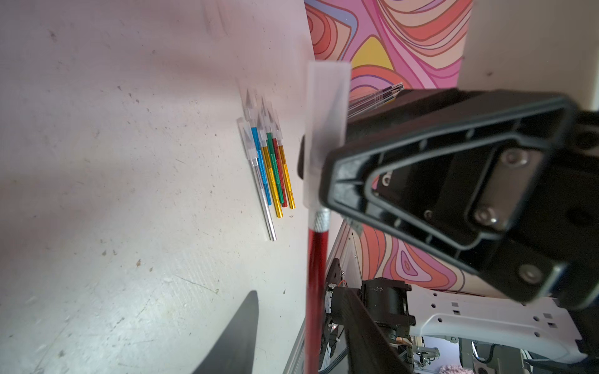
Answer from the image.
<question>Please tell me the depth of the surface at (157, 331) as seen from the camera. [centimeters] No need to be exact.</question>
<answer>~14 centimetres.</answer>
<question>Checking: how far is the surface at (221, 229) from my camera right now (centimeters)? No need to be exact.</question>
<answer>~20 centimetres.</answer>
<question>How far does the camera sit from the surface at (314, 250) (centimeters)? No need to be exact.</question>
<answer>~8 centimetres.</answer>
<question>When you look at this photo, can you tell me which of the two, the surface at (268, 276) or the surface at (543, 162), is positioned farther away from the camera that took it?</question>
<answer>The surface at (268, 276).</answer>
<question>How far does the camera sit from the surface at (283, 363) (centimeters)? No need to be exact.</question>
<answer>~27 centimetres.</answer>
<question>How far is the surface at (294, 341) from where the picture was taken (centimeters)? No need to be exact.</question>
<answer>~30 centimetres.</answer>
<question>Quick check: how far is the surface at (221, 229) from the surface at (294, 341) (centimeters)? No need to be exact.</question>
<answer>~21 centimetres.</answer>
